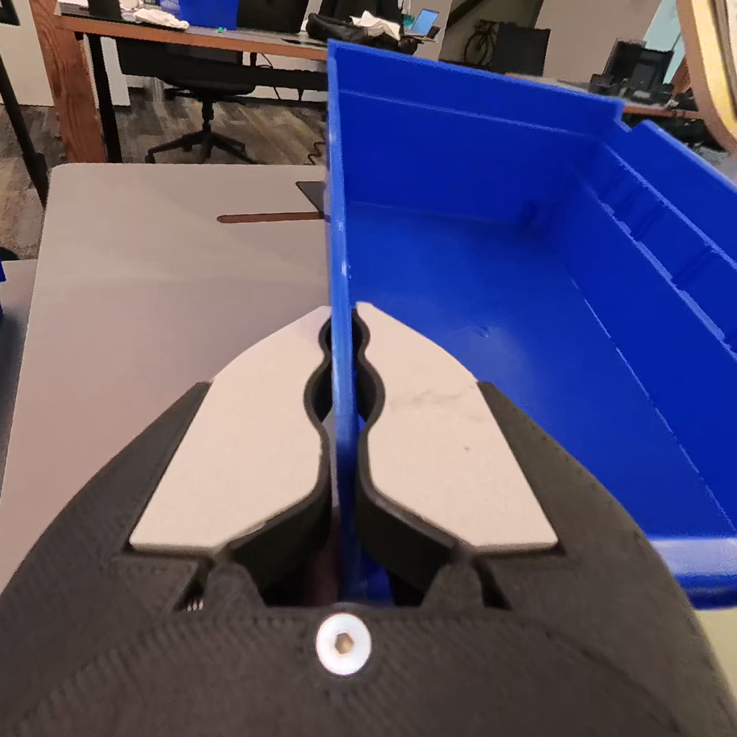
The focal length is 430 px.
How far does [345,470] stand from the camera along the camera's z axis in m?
0.104

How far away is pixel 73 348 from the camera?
268 millimetres

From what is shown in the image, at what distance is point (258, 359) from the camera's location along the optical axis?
0.326 feet

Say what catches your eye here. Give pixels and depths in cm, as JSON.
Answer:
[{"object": "empty blue bin", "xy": [530, 284], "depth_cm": 30.3}]

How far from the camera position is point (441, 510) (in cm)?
7.0

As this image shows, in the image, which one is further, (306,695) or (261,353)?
(261,353)

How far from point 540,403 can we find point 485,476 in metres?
0.173

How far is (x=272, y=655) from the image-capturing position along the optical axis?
5.0 centimetres

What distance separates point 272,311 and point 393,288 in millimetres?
113

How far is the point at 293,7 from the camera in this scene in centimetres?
160.1

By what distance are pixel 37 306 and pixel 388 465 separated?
324 millimetres

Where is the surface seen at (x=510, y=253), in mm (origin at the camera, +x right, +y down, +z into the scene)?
(105, -87, 325)

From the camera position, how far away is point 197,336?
0.299m

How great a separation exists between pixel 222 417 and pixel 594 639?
6.7 cm

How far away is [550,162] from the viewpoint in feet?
1.041

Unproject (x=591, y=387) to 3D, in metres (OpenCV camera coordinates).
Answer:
(0.123, 0.009, 0.250)
